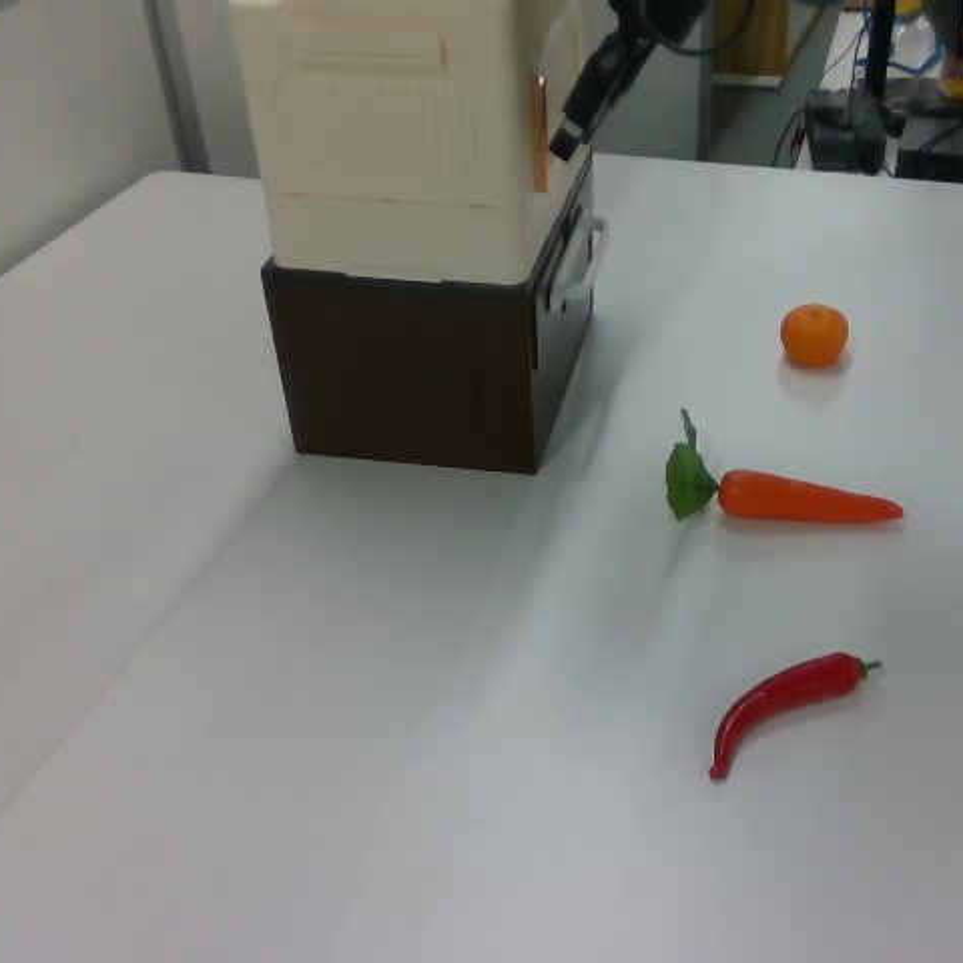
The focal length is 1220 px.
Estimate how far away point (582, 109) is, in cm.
99.9
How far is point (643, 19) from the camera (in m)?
0.96
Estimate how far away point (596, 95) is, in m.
0.98
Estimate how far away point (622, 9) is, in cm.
96.6
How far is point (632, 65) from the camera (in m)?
1.00
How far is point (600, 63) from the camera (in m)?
0.96
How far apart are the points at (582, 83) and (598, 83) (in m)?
0.01
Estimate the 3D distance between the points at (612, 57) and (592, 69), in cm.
2.1
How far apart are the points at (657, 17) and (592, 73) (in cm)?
6.5
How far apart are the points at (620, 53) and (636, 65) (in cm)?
2.6
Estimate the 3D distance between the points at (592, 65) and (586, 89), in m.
0.02
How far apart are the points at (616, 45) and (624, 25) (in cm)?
1.7
